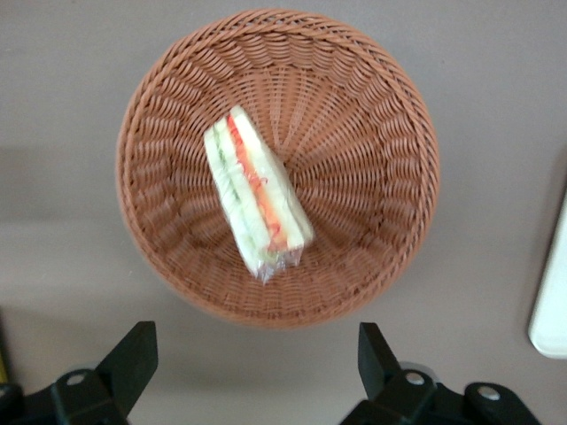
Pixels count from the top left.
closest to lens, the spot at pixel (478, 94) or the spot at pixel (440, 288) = spot at pixel (478, 94)
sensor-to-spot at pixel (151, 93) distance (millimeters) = 288
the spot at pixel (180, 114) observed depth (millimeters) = 328
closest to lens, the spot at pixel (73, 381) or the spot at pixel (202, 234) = spot at pixel (73, 381)
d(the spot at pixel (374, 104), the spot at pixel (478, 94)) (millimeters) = 110
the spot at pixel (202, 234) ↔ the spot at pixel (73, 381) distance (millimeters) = 271
